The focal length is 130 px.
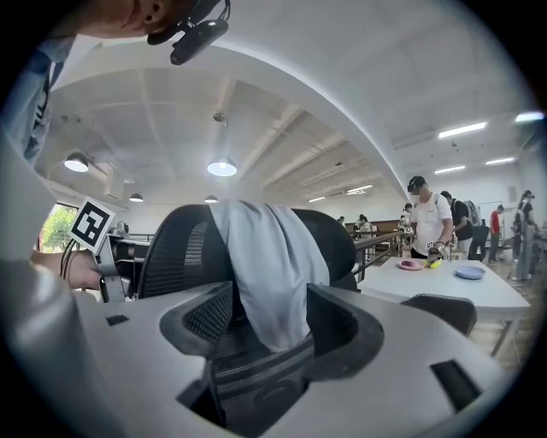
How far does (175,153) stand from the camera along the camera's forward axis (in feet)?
10.797

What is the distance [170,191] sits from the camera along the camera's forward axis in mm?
4642

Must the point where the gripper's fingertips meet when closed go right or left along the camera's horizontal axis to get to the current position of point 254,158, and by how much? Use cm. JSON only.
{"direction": "left", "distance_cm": 60.3}

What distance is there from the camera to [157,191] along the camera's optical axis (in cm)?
432.2

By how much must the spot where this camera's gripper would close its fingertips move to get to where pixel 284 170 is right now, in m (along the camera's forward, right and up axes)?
(5.025, 0.512, 2.110)

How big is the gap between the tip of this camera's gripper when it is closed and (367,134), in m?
1.909

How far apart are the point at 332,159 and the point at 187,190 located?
19.745 feet

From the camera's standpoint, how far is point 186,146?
3142 millimetres

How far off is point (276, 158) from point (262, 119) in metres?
1.854

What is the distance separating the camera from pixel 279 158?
446.8cm

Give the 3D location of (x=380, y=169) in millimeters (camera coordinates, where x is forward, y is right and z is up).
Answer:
(1891, 2025, 940)

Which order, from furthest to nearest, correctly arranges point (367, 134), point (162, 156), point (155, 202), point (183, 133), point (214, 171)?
1. point (155, 202)
2. point (162, 156)
3. point (183, 133)
4. point (214, 171)
5. point (367, 134)

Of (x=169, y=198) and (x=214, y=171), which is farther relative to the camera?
(x=169, y=198)

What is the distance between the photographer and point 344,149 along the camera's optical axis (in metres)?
3.421

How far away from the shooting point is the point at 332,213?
258.29 inches

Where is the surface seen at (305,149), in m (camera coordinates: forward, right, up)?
(3.859, 1.104, 2.336)

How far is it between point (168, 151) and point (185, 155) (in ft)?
1.766

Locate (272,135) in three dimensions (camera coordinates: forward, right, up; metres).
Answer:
(3.086, 0.006, 2.265)

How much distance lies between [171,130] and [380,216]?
8.134 m

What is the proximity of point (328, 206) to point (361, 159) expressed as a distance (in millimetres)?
3362

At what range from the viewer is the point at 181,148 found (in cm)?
313.8

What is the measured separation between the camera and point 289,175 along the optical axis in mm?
5626

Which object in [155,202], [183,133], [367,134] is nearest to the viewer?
[367,134]

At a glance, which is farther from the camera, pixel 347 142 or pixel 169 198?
pixel 169 198

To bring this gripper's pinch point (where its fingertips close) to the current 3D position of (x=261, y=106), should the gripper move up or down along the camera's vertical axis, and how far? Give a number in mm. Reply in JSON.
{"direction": "up", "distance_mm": 2532}

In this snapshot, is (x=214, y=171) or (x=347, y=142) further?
(x=347, y=142)

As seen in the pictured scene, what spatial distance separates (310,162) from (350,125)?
3.610 metres
